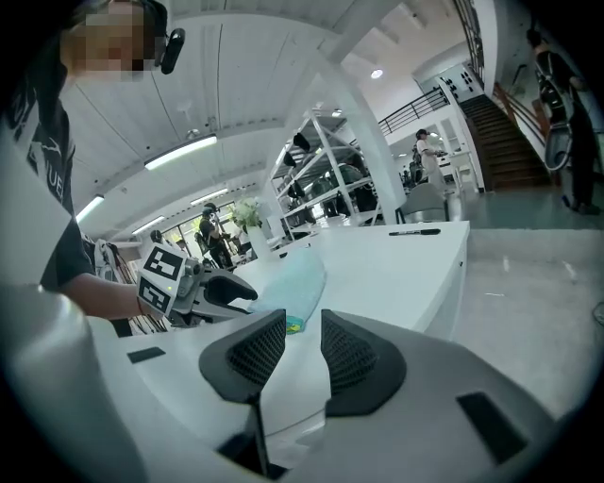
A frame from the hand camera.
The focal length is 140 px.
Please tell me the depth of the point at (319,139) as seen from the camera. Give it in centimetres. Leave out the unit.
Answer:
178.5
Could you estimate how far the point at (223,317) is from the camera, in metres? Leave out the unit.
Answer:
0.189
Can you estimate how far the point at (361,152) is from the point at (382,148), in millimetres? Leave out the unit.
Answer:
232
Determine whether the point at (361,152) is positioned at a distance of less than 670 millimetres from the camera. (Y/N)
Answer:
N
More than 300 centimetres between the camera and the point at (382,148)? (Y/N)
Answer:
N
